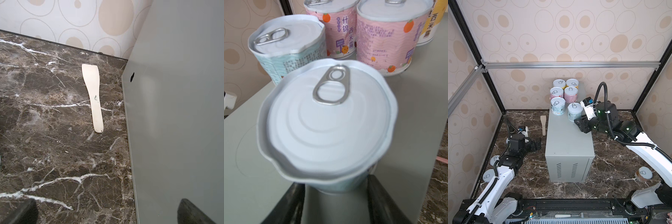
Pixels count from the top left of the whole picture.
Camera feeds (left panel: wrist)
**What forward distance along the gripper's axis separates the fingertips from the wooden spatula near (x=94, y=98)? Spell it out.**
thirty centimetres

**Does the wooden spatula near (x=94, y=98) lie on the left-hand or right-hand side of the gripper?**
left

